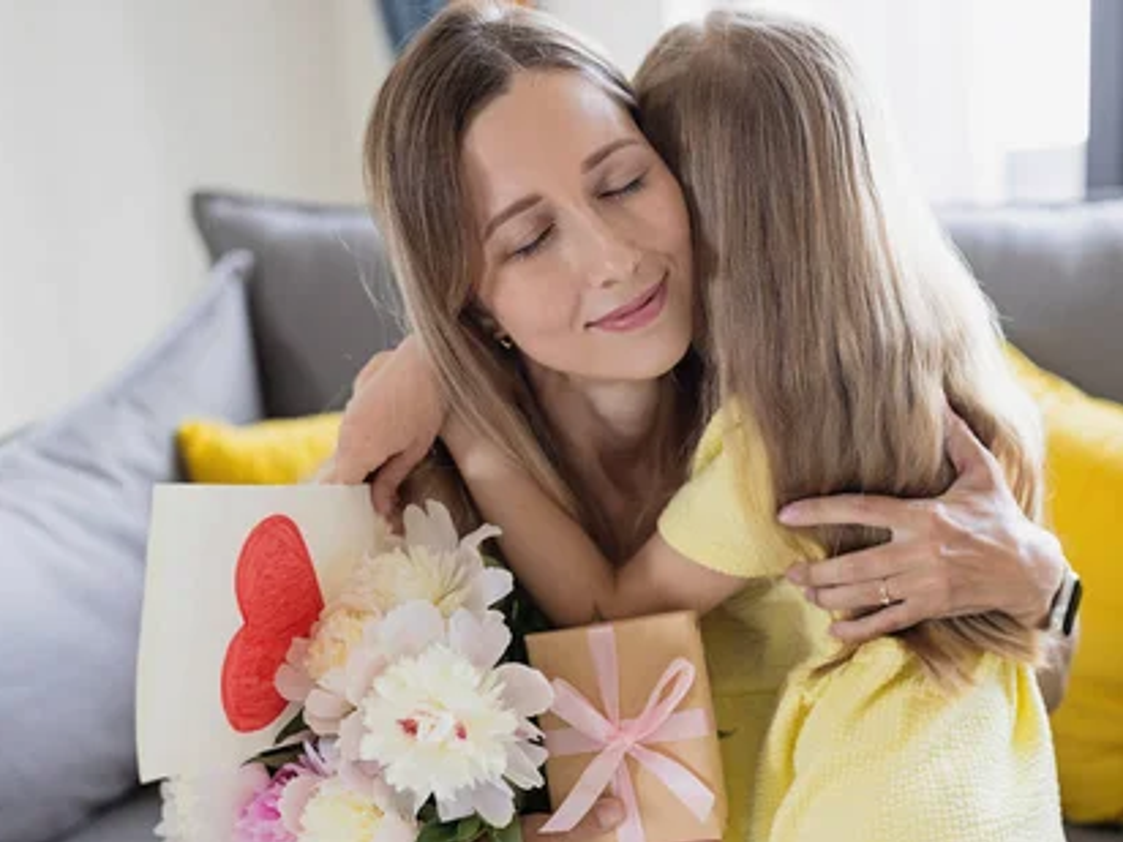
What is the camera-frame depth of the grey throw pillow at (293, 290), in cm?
178.5
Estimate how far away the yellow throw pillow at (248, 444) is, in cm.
161.8
